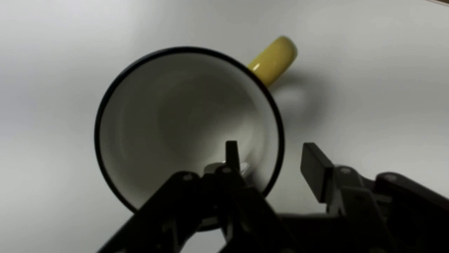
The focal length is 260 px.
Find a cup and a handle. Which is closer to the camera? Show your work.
Cup: at (187, 101), depth ≈ 20.5 cm
Handle: at (276, 57), depth ≈ 16.1 cm
Comparison: 16.1 < 20.5
Answer: handle
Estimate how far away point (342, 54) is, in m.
0.215
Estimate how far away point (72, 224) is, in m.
0.249
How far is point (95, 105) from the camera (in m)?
0.228
